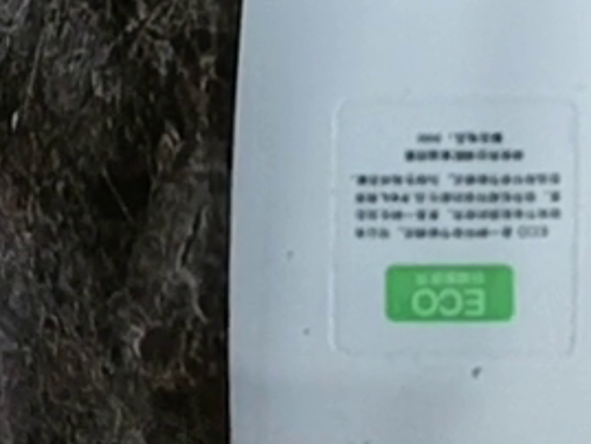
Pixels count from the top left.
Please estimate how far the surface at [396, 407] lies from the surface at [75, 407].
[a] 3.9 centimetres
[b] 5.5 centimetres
b
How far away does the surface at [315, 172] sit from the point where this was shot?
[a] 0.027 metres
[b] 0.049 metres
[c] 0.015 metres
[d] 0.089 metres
d
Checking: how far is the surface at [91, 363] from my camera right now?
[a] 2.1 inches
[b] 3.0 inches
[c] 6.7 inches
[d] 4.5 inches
d
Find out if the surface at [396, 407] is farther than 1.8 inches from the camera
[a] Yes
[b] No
a
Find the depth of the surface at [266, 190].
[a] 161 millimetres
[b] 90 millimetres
b
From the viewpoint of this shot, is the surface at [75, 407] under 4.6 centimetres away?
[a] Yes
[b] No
b
